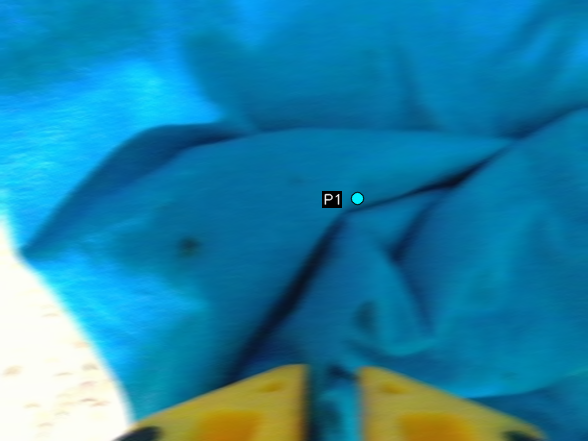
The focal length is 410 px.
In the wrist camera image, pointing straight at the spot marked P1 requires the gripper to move up.
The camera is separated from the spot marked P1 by 13 cm.
